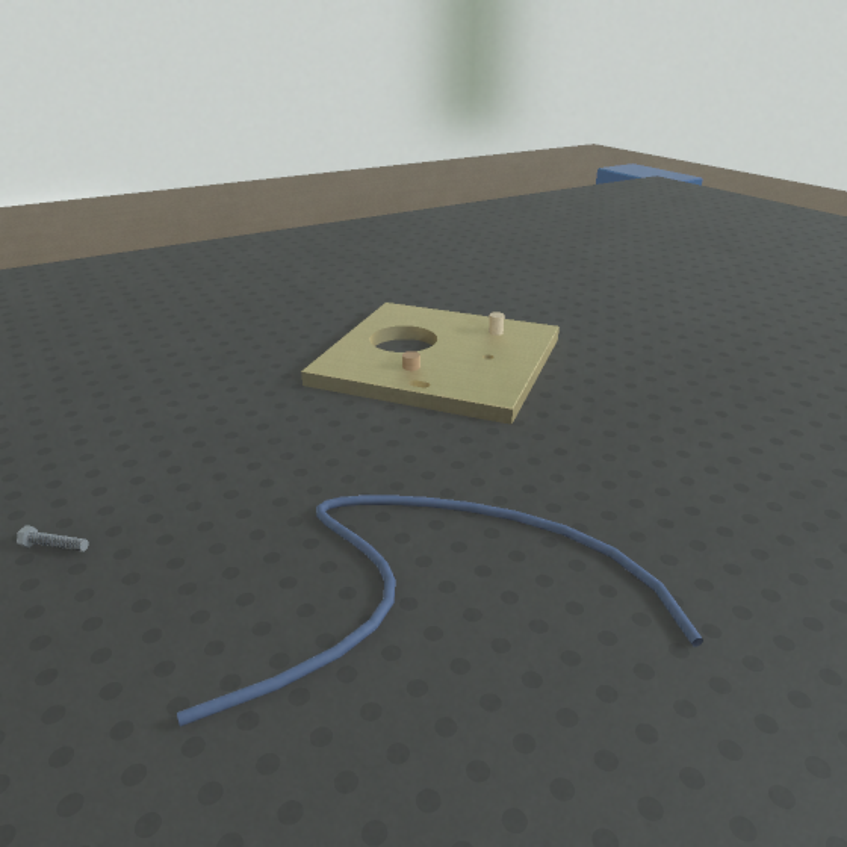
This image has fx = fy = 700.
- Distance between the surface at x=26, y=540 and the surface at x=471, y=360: 0.25m
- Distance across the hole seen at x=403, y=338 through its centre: 0.04m
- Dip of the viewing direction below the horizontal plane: 30°
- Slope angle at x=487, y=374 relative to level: 0°
